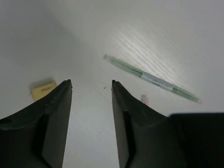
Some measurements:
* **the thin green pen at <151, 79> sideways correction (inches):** right by 3.1
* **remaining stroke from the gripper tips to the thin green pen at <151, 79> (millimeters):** 66
